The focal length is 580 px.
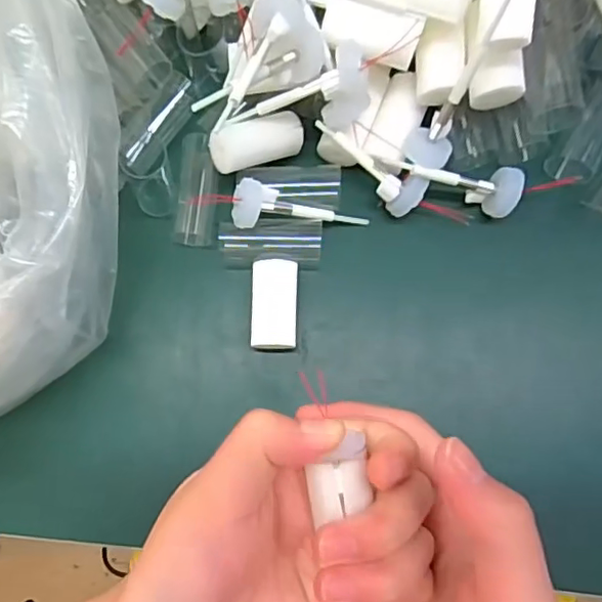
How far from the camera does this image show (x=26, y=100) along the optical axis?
0.215 metres

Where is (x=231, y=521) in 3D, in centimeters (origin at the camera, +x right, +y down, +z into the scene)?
(-2.0, 6.6, 16.3)

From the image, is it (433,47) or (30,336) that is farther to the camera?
(433,47)

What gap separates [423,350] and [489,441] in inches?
2.10

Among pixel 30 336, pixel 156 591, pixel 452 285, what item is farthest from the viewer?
pixel 452 285

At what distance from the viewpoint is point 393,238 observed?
0.295m

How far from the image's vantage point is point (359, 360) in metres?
0.283

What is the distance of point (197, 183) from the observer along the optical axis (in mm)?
288

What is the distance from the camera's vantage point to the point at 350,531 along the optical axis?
17.1cm

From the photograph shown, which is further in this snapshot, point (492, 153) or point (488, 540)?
point (492, 153)

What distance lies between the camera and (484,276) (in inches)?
11.45

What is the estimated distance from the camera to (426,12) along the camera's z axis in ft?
0.852

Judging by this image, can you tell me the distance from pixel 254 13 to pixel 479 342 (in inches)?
6.69

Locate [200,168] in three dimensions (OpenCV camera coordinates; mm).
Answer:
(-50, -62, 290)

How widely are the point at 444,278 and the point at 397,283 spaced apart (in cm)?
2.1

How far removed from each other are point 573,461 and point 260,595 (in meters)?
0.176

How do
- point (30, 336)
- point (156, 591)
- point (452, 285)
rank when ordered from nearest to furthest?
1. point (156, 591)
2. point (30, 336)
3. point (452, 285)

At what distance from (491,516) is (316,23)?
0.203 meters

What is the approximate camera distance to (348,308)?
0.953ft

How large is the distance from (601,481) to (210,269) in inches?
8.45

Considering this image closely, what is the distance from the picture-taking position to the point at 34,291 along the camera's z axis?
222mm

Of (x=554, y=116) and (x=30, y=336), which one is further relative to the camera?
(x=554, y=116)

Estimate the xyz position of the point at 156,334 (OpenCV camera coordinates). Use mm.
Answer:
(-75, 18, 291)
